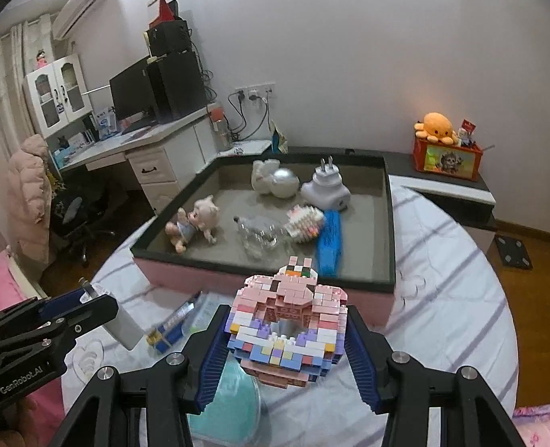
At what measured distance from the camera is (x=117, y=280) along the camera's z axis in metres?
0.291

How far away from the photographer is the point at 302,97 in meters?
1.192

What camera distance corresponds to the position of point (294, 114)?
49.87 inches

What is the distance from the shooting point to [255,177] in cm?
35.8

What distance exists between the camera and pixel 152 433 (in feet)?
0.127

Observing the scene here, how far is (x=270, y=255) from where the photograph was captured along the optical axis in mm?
282

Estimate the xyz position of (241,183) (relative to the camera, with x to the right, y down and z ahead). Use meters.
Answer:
(-0.058, -0.068, 0.422)

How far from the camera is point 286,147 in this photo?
119.9 centimetres

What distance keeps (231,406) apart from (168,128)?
117.1 cm

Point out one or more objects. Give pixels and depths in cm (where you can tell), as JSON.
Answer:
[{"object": "tray", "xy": [230, 272], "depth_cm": 20.7}, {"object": "clear bottle", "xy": [260, 233]}, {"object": "teal mask", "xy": [230, 408], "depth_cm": 13.3}, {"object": "blue toy", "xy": [331, 241], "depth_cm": 26.0}, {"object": "pink brick-built model", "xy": [289, 328], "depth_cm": 18.5}, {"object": "silver ball", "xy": [285, 183], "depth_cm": 34.2}]

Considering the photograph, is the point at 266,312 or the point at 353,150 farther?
the point at 353,150

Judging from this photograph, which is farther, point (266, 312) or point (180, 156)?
point (180, 156)

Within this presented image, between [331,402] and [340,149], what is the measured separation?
1.255 m

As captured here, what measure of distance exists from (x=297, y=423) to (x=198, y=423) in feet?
0.237

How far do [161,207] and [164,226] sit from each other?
1112mm

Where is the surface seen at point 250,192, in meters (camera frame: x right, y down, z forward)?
(-0.040, -0.050, 0.402)

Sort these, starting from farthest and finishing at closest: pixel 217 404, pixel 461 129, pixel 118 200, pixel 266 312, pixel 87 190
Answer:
1. pixel 118 200
2. pixel 87 190
3. pixel 461 129
4. pixel 217 404
5. pixel 266 312

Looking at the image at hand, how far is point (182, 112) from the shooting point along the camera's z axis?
45.58 inches
